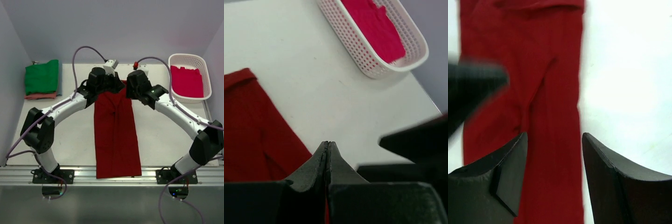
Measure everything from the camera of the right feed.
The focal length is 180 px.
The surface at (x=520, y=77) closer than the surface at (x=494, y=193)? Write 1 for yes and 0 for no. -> 0
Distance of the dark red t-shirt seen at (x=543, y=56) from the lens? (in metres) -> About 0.328m from the camera.
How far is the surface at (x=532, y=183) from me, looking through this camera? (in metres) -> Somewhere near 0.336m.
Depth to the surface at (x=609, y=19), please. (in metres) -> Somewhere near 0.333m.
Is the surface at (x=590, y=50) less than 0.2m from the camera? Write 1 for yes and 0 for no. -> 0
